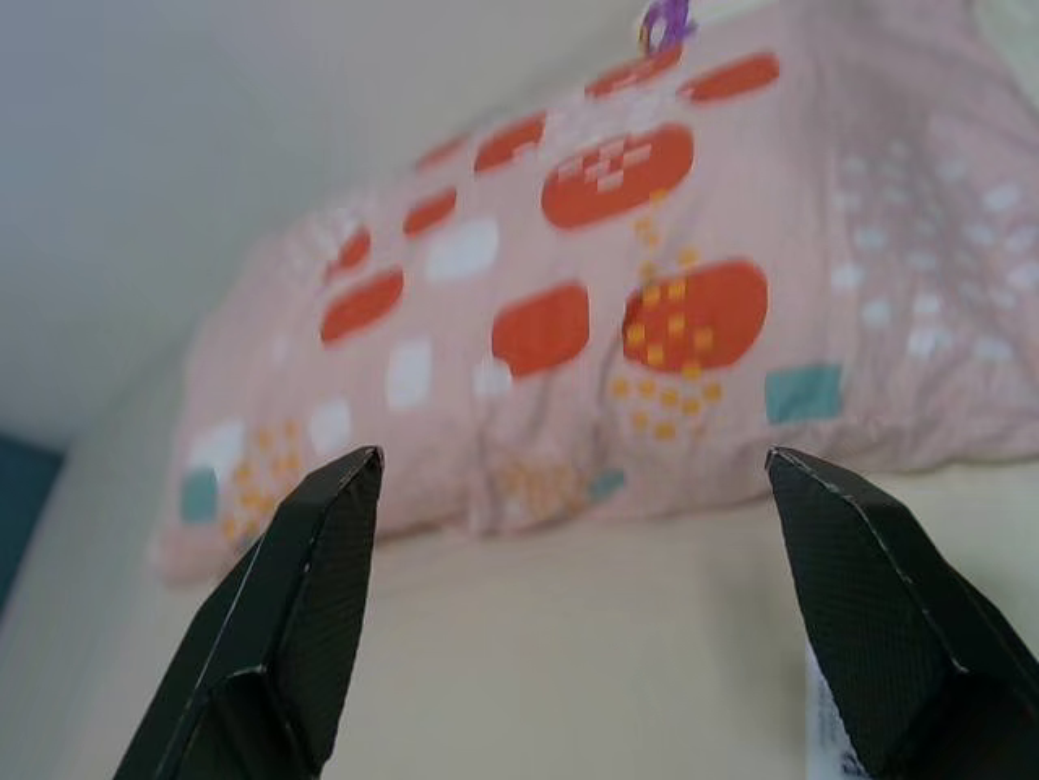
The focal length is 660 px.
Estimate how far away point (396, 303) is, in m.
0.43
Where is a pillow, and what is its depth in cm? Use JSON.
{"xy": [552, 324], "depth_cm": 36.1}
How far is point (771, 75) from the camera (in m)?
0.38
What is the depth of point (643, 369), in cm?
33.6
